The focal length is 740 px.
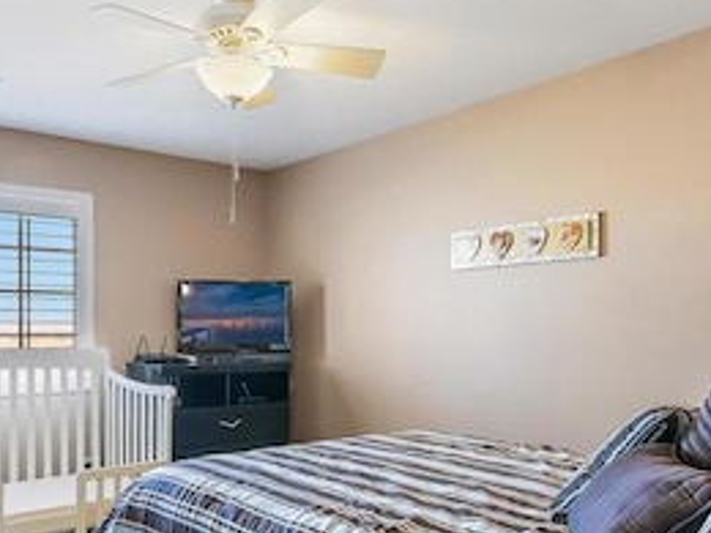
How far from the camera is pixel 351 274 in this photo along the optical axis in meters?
4.80

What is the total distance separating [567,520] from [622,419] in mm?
1859

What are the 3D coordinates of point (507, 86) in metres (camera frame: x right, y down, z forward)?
(0.70, -0.85, 3.89)

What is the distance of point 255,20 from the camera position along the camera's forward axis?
250 centimetres

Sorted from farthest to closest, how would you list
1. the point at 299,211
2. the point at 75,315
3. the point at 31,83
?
1. the point at 299,211
2. the point at 75,315
3. the point at 31,83

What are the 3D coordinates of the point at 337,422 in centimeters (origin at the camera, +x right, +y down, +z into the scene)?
(-14, 105, 482)

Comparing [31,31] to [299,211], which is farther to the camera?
[299,211]

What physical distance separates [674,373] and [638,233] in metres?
0.62

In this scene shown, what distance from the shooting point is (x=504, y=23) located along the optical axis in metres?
3.17

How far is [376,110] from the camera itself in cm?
419

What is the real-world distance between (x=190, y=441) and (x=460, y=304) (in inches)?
68.9

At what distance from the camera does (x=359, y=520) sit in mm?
1712

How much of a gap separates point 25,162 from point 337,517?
3367 millimetres

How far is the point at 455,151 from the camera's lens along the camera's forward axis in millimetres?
4242

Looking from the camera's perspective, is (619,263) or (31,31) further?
(619,263)

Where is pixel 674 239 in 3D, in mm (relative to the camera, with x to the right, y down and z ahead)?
(1302, -83, 3356)

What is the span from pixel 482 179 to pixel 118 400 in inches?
91.1

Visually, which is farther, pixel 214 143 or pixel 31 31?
pixel 214 143

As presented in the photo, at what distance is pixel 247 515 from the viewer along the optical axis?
6.06 ft

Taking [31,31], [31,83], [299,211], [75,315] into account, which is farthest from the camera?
[299,211]

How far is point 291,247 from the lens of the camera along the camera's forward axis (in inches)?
207

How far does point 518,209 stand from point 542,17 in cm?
103

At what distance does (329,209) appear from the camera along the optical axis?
4983 millimetres
